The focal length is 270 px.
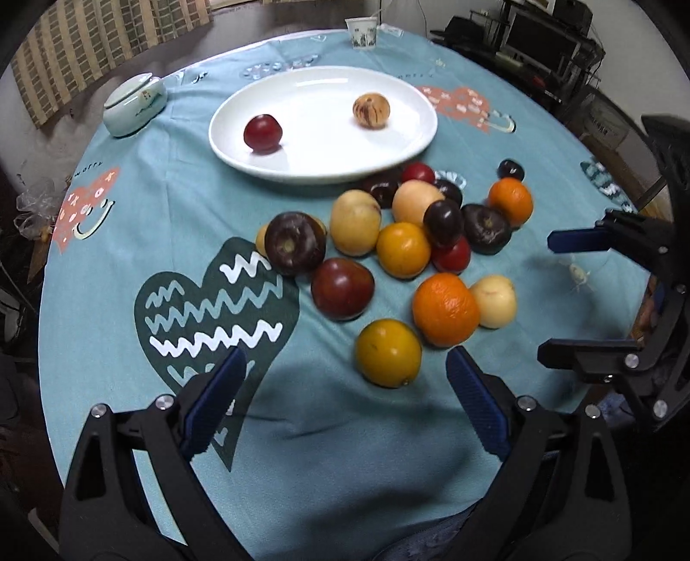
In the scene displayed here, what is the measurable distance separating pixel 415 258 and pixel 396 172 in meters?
0.101

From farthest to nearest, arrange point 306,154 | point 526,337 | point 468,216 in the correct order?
point 306,154 > point 468,216 > point 526,337

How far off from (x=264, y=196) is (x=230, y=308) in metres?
0.106

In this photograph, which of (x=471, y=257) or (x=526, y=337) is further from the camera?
(x=471, y=257)

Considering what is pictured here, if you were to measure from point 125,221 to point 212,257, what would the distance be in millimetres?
140

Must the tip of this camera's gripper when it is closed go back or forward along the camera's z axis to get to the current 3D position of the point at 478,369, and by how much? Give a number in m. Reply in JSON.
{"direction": "back", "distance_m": 0.042}

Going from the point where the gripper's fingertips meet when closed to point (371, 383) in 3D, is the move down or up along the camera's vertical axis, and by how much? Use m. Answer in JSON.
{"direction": "down", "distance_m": 0.033}

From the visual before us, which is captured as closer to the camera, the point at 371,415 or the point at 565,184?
the point at 371,415

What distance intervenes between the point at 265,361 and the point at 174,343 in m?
0.074

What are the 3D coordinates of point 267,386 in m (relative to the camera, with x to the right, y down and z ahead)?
(-0.049, 0.071, 0.152)

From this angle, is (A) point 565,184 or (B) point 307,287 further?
(A) point 565,184

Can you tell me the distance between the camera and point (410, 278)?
0.618 ft

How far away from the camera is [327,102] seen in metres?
0.294

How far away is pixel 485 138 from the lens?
283 millimetres

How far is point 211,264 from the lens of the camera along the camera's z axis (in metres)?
0.188

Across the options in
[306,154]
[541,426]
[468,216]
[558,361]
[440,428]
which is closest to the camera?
[541,426]

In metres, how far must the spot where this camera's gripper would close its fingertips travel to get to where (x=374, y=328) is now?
0.023

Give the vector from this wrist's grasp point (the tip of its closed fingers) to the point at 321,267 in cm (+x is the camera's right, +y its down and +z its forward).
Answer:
(-1.4, -3.9, 2.8)

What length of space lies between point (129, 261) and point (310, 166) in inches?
7.78

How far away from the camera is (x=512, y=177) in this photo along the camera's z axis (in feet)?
0.764

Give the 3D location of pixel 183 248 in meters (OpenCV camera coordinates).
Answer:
(-0.138, -0.022, 0.195)

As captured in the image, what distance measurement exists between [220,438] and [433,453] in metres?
0.137

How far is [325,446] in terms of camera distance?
136 millimetres

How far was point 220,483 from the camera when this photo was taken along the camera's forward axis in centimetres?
11.8

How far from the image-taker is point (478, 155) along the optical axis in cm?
26.3

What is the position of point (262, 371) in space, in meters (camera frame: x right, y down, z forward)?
(-0.053, 0.063, 0.156)

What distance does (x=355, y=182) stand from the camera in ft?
0.745
